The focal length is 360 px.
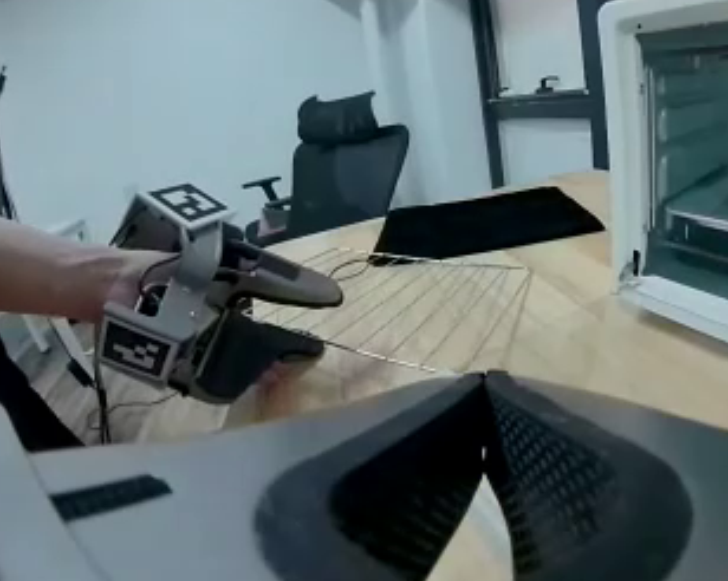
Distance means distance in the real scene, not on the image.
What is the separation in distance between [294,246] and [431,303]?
0.377 metres

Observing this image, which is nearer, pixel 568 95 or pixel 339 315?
pixel 339 315

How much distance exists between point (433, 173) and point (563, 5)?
1228 millimetres

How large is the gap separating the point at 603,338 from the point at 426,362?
15.1 centimetres

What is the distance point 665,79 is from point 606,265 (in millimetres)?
218

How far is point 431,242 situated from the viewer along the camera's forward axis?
0.528 metres

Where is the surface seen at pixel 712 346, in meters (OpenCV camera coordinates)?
(0.251, 0.060, 0.189)

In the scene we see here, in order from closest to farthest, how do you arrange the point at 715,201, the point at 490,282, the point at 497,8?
the point at 715,201 → the point at 490,282 → the point at 497,8

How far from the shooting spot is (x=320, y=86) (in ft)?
7.773

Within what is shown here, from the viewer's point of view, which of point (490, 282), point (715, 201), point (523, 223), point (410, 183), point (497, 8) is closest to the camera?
point (715, 201)

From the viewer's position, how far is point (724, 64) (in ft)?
0.627

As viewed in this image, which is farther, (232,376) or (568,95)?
(568,95)

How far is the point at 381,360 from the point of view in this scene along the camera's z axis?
1.094ft

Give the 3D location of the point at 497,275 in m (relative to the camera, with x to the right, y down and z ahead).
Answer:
(0.153, -0.014, 0.399)

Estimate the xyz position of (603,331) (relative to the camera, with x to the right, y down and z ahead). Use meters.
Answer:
(0.194, 0.044, 0.257)

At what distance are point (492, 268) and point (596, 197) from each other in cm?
29.2

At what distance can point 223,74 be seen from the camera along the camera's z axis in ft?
7.535

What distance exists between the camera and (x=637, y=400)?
0.635ft

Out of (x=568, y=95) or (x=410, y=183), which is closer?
(x=568, y=95)

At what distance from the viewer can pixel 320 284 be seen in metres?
0.324

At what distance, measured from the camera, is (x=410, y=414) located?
93 mm

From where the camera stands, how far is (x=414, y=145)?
87.03 inches

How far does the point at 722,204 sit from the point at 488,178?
1714 mm
